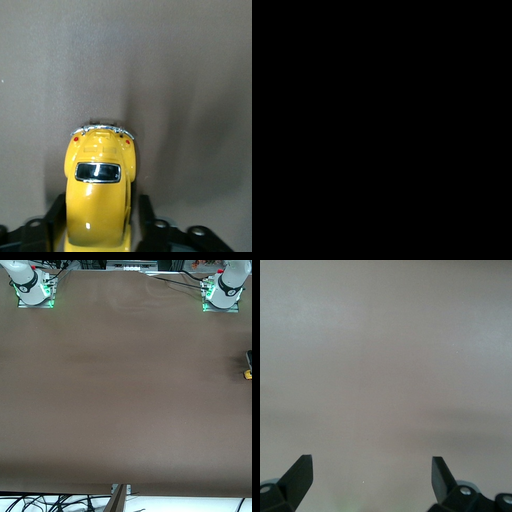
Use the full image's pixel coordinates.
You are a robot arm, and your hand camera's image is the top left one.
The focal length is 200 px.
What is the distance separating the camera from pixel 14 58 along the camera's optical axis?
0.129 meters

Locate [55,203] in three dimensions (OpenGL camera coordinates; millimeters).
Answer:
(-50, -55, -140)

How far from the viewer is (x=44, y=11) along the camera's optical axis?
0.407 ft

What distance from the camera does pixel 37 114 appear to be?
5.41 inches

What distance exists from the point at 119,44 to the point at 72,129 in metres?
0.064

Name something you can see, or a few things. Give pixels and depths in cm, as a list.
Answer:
- car [98,178]: 11.7 cm

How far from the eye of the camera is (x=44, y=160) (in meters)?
0.145

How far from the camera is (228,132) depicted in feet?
0.473

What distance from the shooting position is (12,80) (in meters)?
0.132

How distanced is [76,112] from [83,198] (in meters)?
0.057

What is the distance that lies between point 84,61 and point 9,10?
0.181 ft

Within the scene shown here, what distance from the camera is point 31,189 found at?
5.88 inches

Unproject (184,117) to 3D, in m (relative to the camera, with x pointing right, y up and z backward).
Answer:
(0.040, 0.006, -0.141)

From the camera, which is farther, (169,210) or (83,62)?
(169,210)

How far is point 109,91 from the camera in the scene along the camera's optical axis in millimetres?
136

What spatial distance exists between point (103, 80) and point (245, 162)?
4.60 inches

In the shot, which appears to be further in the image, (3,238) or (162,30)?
(162,30)

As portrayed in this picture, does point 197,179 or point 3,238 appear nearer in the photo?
point 3,238
